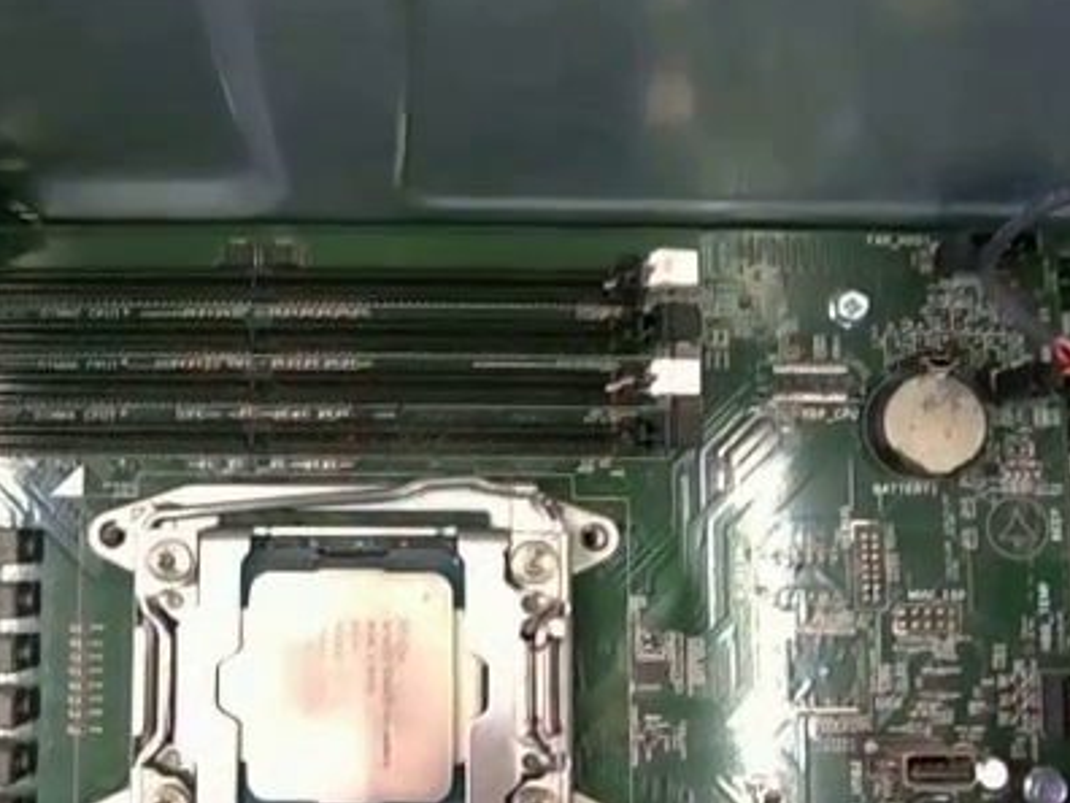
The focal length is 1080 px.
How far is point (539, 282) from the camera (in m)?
0.21
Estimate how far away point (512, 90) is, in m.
0.16
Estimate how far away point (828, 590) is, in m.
0.21
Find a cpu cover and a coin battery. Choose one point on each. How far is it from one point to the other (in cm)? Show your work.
Cpu cover: at (544, 682), depth ≈ 20.2 cm
Coin battery: at (925, 420), depth ≈ 20.7 cm
Offset in the image plane ≈ 9.0 cm
Depth offset = 20.7 - 20.2 = 0.5 cm
Distance = √(offset in the image plane² + depth offset²) = √(9.0² + 0.5²) = 9.0 cm
